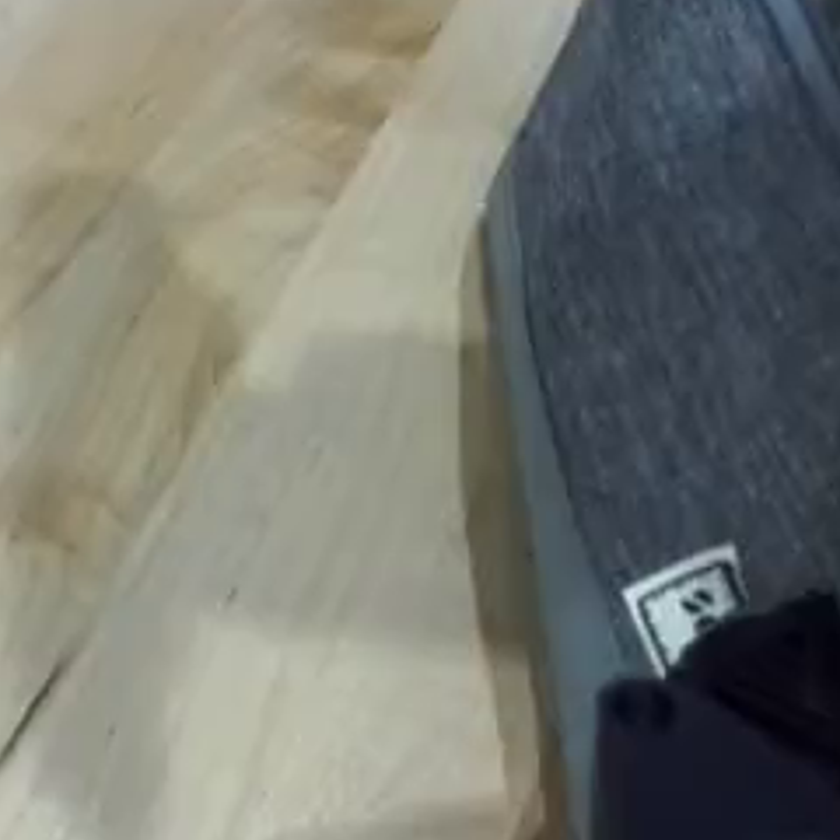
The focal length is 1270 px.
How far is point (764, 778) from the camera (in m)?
0.15
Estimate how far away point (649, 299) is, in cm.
21.5
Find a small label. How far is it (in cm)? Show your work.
Location: (687, 596)
Endpoints: (639, 632), (741, 586)
Apparent size = √((741 - 639)² + (632 - 586)²) = 112 px
True size ≈ 1.8 cm
Depth = focal length × true size / apparent size = 1270 × 1.8 / 112 = 20.4 cm
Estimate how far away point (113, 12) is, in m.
0.34
